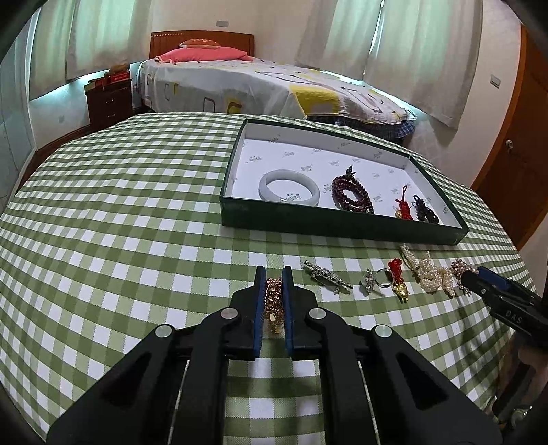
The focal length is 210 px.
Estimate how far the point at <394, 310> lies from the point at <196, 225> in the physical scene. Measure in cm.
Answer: 19
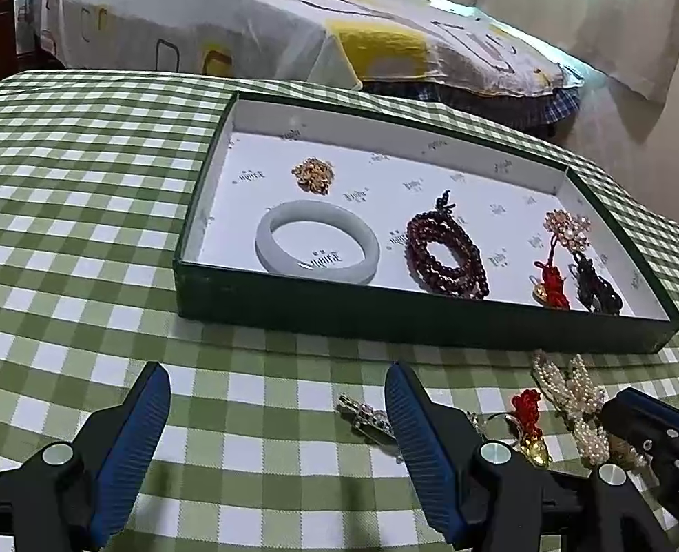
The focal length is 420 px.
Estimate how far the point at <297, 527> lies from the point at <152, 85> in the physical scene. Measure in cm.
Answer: 41
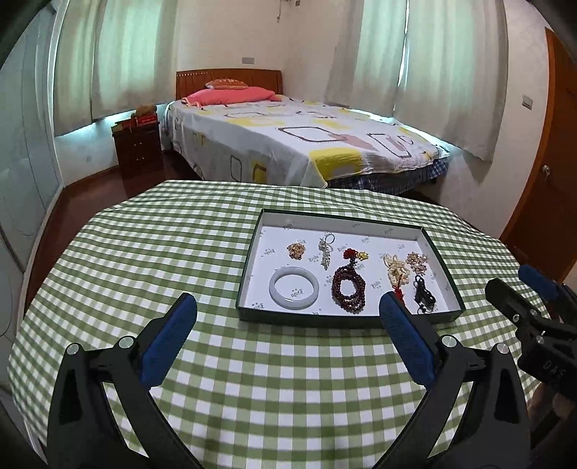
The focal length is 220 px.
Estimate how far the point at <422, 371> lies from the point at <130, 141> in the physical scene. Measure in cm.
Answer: 220
